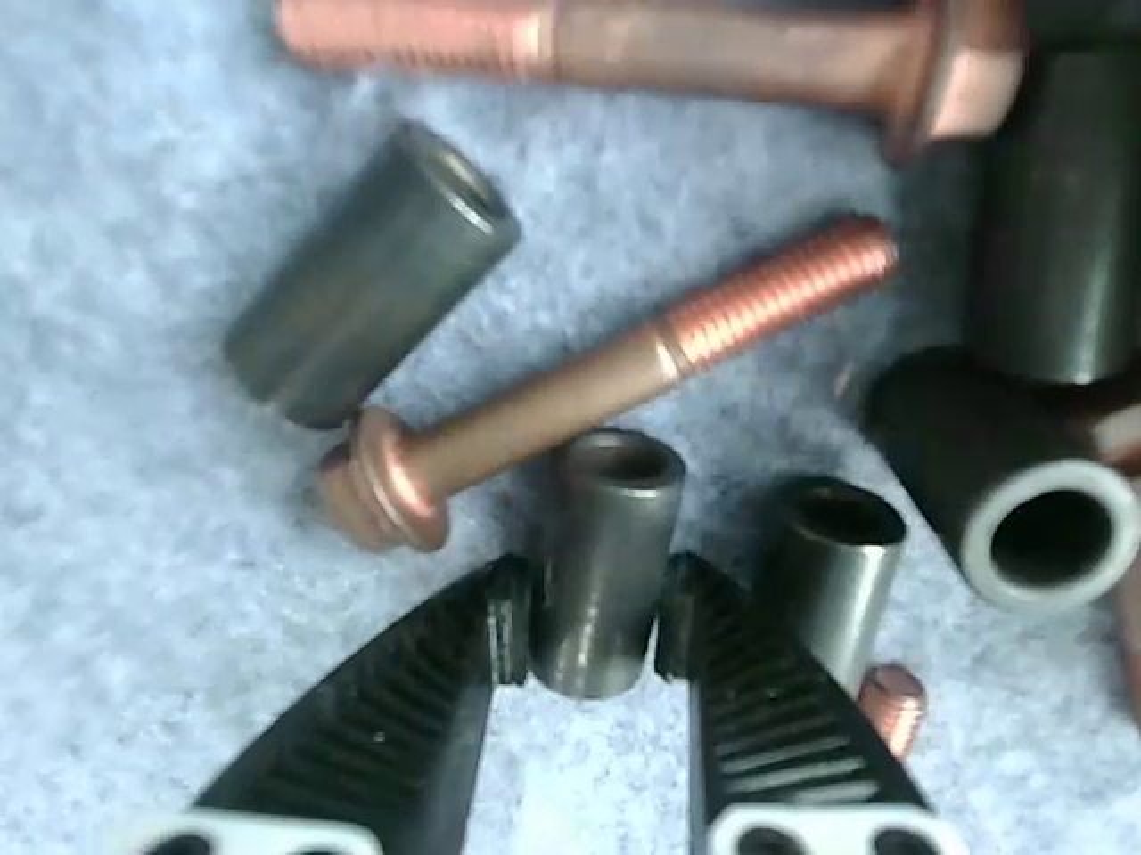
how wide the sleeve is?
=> 15mm
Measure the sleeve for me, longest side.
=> 38mm
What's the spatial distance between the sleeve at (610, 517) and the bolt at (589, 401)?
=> 14mm
